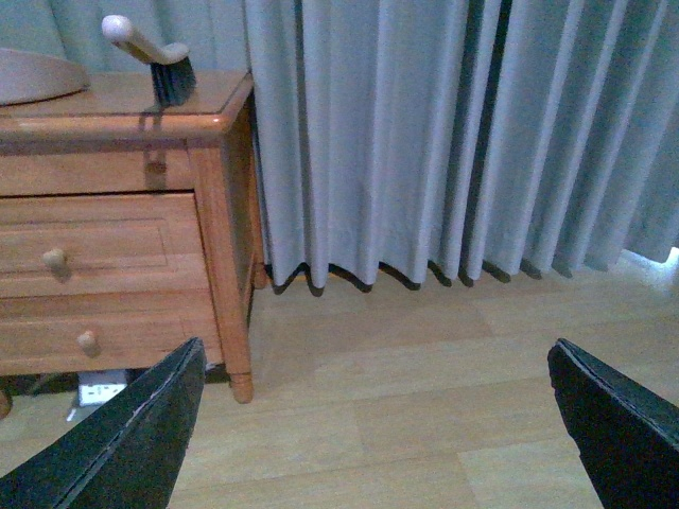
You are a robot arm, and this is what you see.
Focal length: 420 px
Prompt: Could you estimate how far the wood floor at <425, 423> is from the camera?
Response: 29.1 inches.

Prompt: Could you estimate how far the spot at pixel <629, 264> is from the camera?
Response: 46.0 inches.

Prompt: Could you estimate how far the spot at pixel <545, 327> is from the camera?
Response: 37.8 inches.

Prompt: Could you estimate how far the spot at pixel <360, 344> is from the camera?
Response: 36.3 inches.

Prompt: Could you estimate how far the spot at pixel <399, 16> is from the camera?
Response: 29.0 inches.

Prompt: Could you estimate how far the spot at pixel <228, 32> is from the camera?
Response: 29.5 inches.

